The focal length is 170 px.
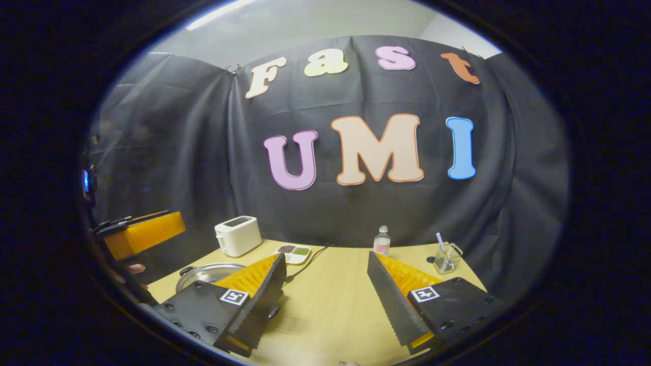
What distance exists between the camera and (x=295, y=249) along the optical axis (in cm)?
66.3

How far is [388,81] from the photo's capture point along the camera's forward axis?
0.557 metres

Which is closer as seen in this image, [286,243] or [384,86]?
[384,86]

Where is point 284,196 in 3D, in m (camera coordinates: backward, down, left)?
(-0.786, 0.051, 0.208)

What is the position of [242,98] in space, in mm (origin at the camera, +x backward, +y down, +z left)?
(-761, -611, 510)

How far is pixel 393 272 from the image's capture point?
4.08 inches

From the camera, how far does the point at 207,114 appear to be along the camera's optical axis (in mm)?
653

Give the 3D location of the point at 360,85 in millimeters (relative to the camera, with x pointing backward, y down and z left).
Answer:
(-593, -520, -152)

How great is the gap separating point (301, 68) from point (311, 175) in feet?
2.167

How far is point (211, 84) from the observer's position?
621 mm

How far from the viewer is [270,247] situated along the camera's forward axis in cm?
68.6

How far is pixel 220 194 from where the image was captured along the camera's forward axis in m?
0.767

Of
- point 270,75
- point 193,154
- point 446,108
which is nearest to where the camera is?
point 446,108

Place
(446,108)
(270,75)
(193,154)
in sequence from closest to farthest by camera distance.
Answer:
(446,108), (193,154), (270,75)

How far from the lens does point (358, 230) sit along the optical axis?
28.58 inches

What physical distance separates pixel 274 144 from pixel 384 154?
1.665 ft

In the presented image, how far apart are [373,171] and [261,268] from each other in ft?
2.027

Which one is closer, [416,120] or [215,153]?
[416,120]

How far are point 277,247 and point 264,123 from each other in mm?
703

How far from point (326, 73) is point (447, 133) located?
648 millimetres

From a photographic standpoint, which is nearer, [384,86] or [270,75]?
[384,86]

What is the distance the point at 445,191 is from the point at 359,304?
2.011ft

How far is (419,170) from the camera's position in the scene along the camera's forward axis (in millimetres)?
603
